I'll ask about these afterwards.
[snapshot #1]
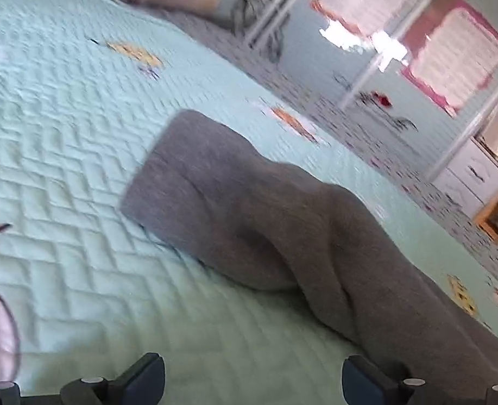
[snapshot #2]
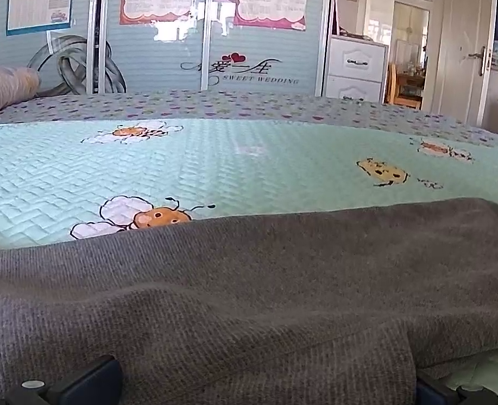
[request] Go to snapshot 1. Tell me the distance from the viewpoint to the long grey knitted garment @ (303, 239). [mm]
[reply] Around 233 millimeters
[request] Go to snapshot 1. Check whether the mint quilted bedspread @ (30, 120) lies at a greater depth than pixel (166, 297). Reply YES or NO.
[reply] YES
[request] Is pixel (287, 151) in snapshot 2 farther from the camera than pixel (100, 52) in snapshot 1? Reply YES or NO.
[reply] YES
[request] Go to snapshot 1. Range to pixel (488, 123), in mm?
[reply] Around 2188 millimeters
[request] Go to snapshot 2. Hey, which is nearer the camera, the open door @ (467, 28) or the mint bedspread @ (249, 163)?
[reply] The mint bedspread
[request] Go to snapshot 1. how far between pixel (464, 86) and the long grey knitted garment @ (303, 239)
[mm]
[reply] Around 2394 millimeters
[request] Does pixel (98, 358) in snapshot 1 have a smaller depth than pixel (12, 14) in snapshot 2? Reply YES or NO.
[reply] YES
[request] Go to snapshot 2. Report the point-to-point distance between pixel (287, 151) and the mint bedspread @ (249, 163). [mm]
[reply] Around 105 millimeters
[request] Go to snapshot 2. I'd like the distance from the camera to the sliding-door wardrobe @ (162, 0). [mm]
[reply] Around 2133 millimeters
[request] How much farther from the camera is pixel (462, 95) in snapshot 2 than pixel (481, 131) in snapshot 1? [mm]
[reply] 399 millimeters
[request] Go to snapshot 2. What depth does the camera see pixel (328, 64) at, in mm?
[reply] Around 2381 millimeters
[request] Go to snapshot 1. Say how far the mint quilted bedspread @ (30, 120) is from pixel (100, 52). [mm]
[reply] Around 234 millimeters
